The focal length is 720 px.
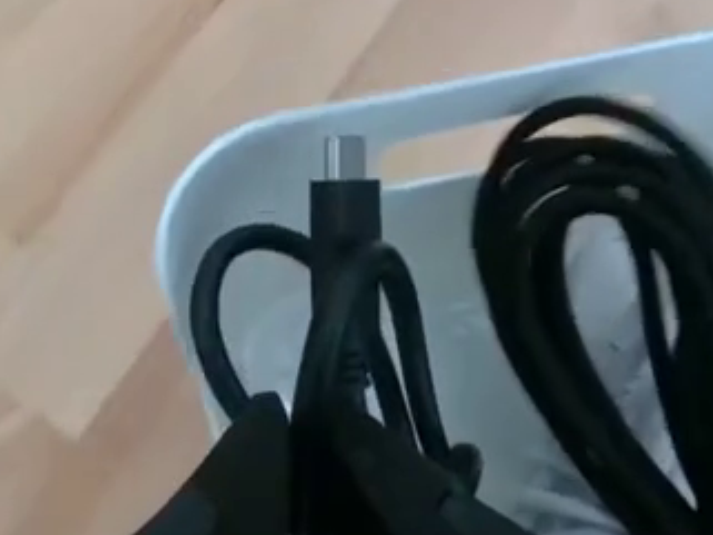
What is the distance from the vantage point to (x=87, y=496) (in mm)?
171

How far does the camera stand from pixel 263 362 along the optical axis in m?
0.186

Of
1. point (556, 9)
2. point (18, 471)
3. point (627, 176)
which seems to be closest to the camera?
point (627, 176)

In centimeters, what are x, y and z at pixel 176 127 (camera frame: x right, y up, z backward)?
(-5.3, 4.1, -20.6)

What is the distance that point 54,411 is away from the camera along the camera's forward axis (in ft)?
0.579

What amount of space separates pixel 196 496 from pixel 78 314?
0.432 ft

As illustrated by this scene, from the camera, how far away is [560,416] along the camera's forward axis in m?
0.136

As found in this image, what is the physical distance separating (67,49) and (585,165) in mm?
155

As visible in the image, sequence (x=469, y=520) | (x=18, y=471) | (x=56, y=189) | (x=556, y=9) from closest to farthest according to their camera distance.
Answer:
1. (x=469, y=520)
2. (x=18, y=471)
3. (x=56, y=189)
4. (x=556, y=9)

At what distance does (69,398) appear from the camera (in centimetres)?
17.8

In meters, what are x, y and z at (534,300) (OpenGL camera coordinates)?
(0.031, -0.006, -0.138)

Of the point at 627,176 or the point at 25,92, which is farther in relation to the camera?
the point at 25,92

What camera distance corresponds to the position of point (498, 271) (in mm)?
138

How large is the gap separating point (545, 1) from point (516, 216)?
12.0cm

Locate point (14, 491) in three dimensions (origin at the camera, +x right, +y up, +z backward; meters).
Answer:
(-0.087, -0.058, -0.169)

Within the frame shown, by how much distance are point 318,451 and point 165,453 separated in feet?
0.319

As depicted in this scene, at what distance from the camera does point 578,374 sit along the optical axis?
138 millimetres

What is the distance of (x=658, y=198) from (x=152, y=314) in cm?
12.2

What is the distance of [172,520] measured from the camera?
0.063 metres

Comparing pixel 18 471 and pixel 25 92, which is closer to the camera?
pixel 18 471

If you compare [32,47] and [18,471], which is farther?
[32,47]

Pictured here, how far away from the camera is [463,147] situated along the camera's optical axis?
0.212 metres
